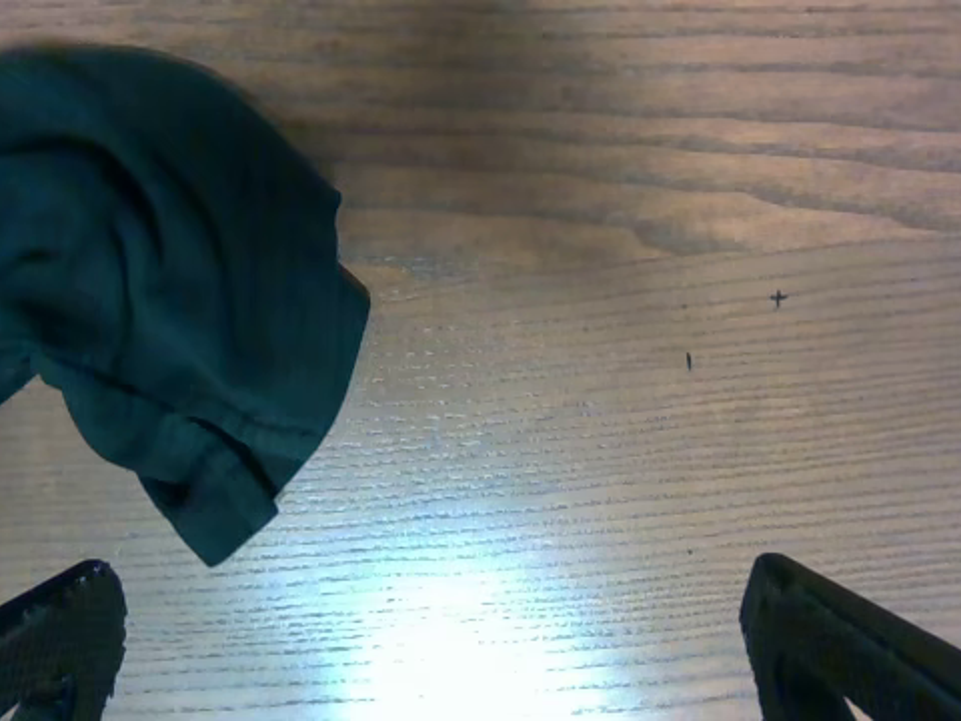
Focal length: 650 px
Operator question: is the garment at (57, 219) to the gripper's left in this view? True or false? Answer: true
Up-down offset from the TCP line to the garment, per the wrist camera, in mm? Answer: 29 up
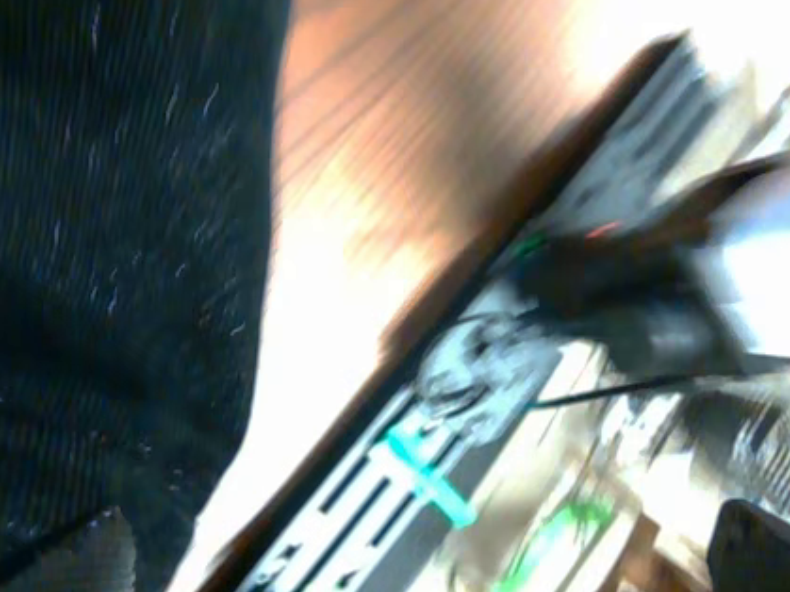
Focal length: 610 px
Operator question: is the speckled garment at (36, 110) to the gripper's left in this view? True or false? Answer: true
Up-down offset from the TCP line to the speckled garment, per the wrist camera, in mm? Answer: 43 up
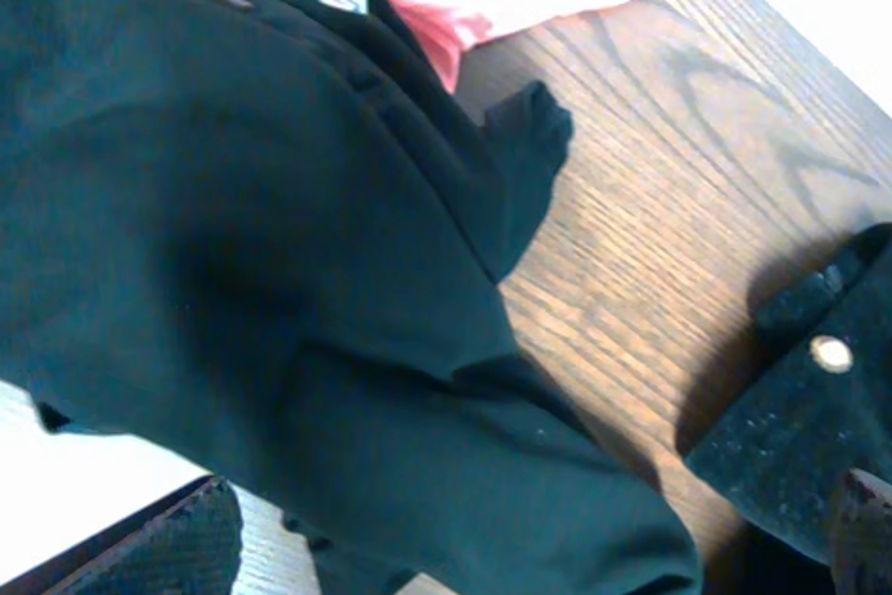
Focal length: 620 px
Operator question: is the black cloth at (815, 425) to the gripper's left in this view? True or false? Answer: false
Up-down offset from the TCP line to the black garment at (226, 218), per the wrist camera, in mm? Answer: 4 up
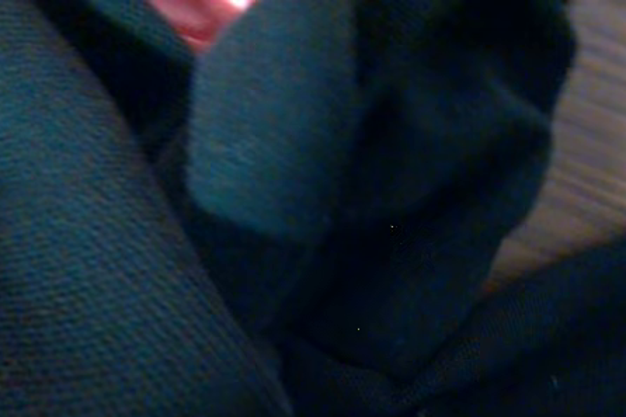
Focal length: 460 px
Up-down offset from the TCP line to the black garment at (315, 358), per the wrist camera, in mm? Answer: 5 up
